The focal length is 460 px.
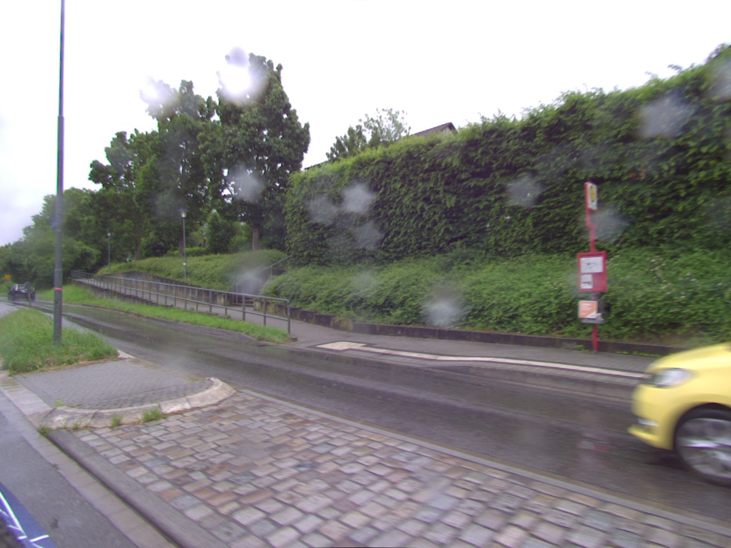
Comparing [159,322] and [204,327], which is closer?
[204,327]

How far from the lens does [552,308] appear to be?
9943mm

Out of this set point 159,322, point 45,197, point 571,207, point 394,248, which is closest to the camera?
point 571,207

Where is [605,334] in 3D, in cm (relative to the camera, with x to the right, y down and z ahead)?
(484, 118, 922)

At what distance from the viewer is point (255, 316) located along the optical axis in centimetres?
1632

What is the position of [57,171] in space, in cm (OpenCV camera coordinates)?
(-605, -196, 892)

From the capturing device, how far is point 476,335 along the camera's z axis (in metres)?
10.7

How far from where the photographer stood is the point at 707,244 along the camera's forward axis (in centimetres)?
957

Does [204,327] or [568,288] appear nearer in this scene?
[568,288]

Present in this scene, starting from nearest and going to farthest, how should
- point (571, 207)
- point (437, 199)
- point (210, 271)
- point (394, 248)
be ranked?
point (571, 207), point (437, 199), point (394, 248), point (210, 271)

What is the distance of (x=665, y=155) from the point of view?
10.2m

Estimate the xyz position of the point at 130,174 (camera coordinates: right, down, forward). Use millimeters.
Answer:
(-18969, -7860, 36733)

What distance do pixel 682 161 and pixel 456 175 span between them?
5.95 metres

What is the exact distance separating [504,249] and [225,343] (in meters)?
8.78

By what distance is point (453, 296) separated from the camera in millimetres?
11659

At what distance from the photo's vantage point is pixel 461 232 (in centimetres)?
1408

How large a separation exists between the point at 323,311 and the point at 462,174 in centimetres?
603

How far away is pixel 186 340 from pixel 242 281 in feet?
20.2

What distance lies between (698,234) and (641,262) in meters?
1.22

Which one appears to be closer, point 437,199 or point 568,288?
point 568,288

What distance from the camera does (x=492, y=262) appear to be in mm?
13303

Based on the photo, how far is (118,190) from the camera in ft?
123

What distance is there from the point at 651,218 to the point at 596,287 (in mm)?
3095
